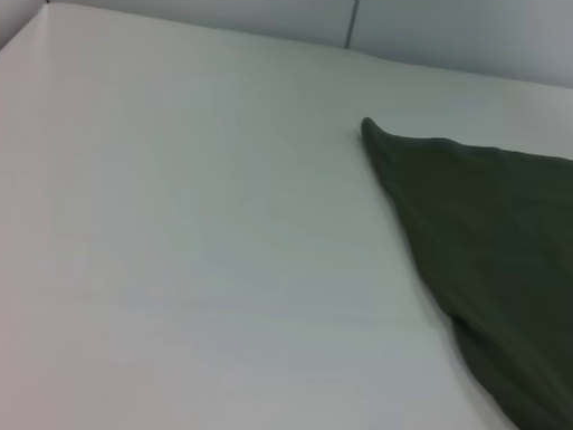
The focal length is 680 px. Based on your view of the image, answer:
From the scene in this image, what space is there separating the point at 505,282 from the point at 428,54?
51.9 centimetres

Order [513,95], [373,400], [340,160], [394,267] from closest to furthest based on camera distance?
[373,400], [394,267], [340,160], [513,95]

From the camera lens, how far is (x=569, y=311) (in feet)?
1.362

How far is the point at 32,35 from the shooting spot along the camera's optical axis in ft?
2.319

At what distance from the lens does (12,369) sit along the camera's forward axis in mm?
301

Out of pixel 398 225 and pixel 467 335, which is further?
pixel 398 225

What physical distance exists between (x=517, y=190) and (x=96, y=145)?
1.116 feet

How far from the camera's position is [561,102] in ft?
2.759

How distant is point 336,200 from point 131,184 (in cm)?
14.7

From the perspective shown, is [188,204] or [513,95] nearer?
[188,204]

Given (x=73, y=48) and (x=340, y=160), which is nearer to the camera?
(x=340, y=160)

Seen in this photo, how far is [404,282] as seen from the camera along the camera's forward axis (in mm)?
414

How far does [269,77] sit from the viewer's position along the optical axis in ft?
2.403

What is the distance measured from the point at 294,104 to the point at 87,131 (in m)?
0.217

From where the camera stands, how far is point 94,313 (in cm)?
34.3

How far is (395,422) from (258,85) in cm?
46.3

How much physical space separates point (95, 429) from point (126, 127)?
31.8 centimetres

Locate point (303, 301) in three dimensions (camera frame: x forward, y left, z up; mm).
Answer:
(380, -9, -48)

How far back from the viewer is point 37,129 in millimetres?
519

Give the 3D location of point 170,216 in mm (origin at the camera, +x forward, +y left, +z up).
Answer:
(440, 75, -1)

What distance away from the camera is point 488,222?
1.651 ft

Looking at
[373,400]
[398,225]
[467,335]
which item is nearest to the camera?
[373,400]

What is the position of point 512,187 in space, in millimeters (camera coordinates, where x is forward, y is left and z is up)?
(570, -187, 23)
